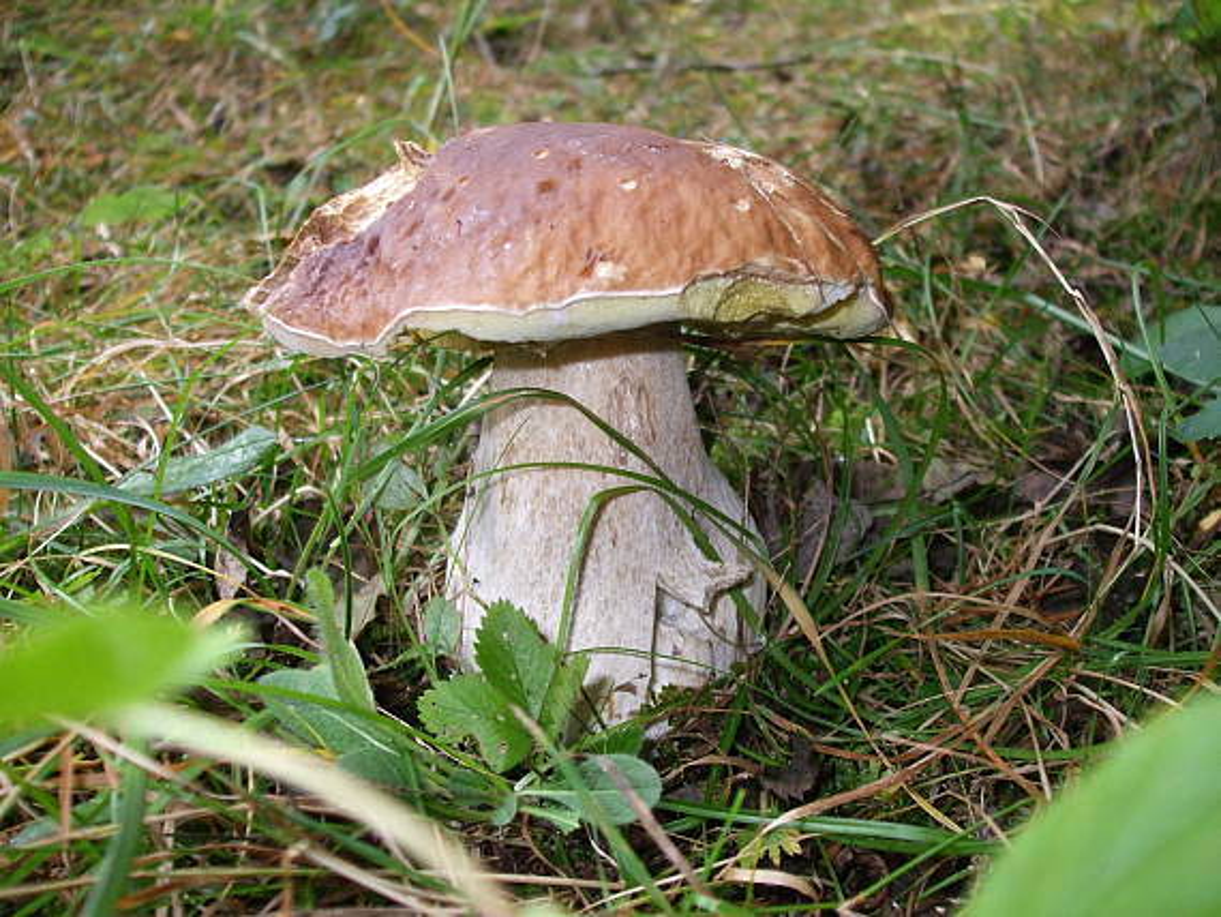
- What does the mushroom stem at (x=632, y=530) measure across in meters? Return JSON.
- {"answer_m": 0.066}
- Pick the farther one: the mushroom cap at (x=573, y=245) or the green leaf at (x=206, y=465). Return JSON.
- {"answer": "green leaf"}
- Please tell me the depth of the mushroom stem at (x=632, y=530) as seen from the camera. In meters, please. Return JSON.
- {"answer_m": 0.322}
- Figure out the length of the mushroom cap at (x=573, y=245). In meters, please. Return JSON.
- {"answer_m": 0.121}
